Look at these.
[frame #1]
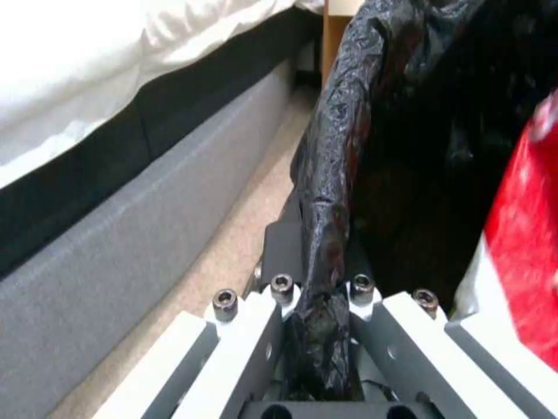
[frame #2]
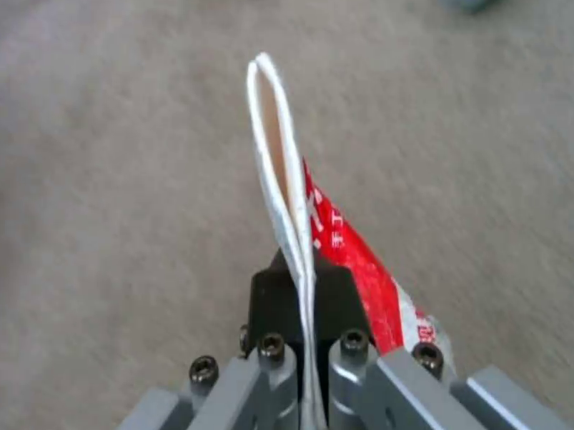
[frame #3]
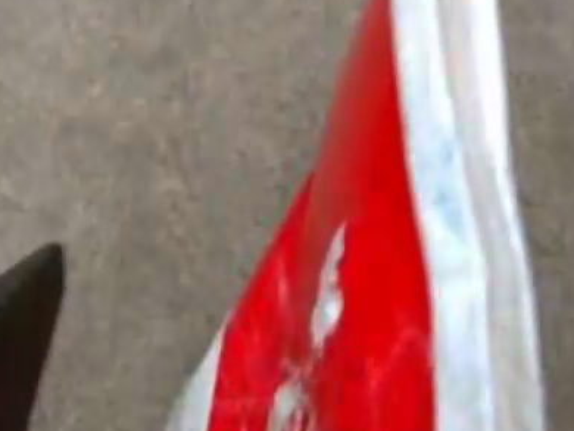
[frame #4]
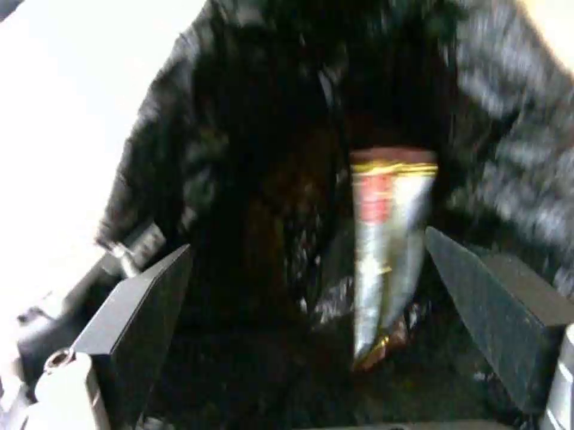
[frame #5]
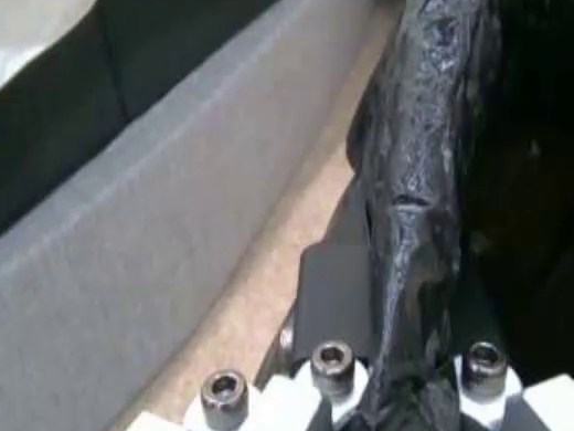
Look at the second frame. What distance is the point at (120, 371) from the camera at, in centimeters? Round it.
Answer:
22 centimetres
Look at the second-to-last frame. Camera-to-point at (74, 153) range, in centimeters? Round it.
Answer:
45 centimetres
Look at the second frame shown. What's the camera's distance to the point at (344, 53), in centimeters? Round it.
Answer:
35 centimetres
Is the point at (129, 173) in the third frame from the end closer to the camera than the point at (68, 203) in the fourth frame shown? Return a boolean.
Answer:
True
